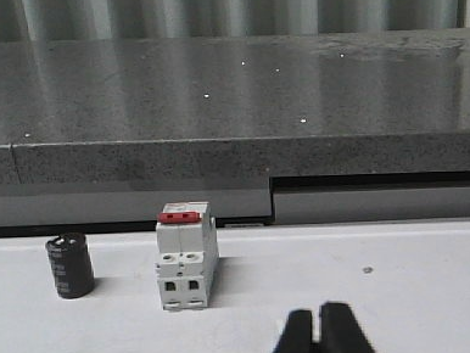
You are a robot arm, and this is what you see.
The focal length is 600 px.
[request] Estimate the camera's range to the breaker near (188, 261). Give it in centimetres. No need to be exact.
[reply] About 45 centimetres
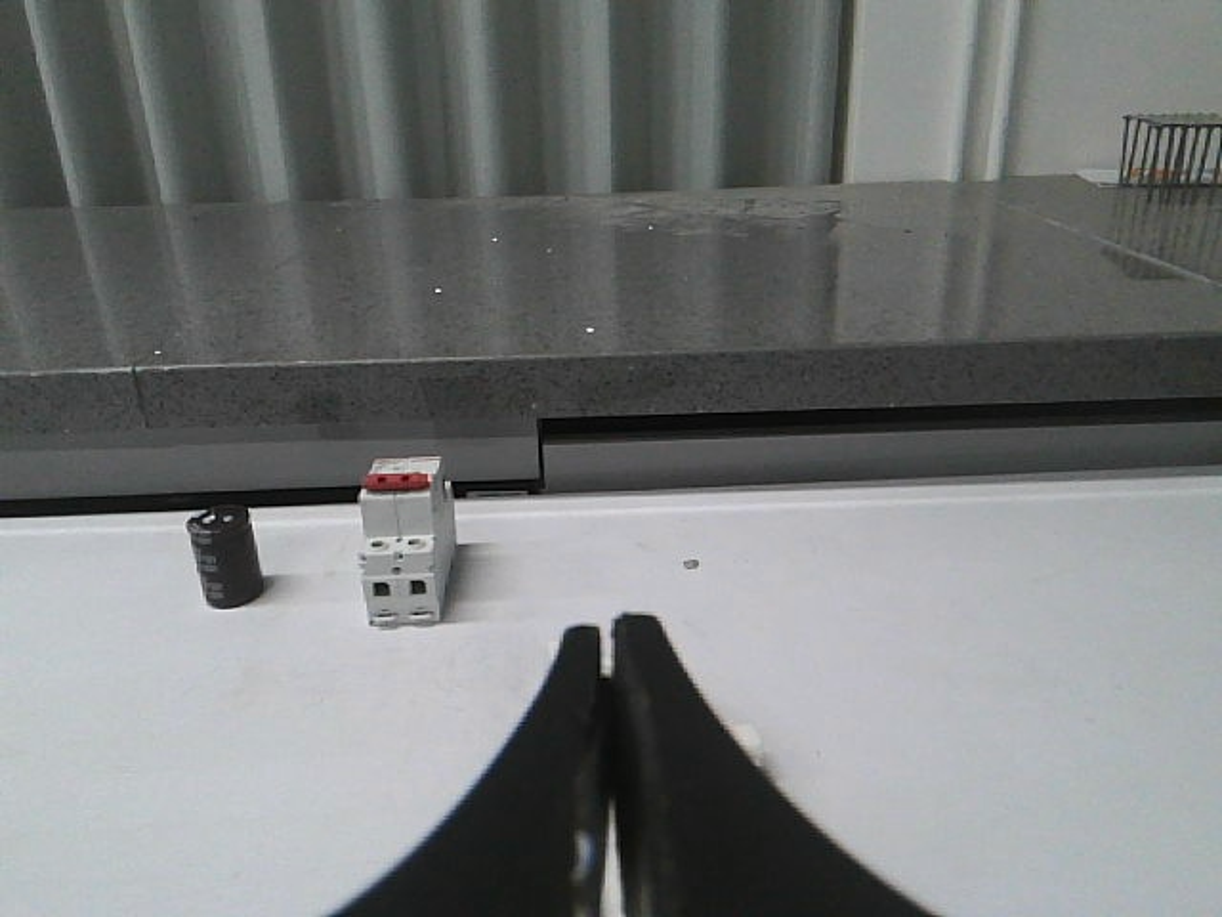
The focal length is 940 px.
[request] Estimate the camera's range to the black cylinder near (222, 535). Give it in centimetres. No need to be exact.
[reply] About 47 centimetres
